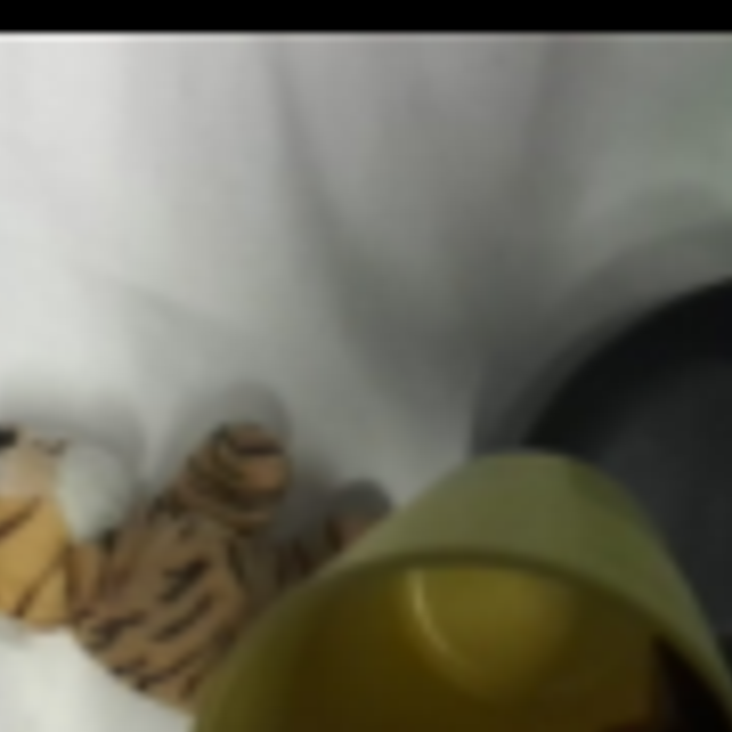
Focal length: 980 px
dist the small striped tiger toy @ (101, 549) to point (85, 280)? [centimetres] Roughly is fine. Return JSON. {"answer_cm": 9}
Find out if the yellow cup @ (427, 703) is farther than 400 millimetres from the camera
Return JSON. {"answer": false}
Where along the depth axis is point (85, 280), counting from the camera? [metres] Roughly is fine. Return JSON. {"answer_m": 0.34}
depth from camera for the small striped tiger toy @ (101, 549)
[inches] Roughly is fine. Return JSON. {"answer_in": 12}
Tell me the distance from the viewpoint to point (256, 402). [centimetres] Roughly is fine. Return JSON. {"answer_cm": 34}
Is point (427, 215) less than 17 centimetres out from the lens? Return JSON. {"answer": false}
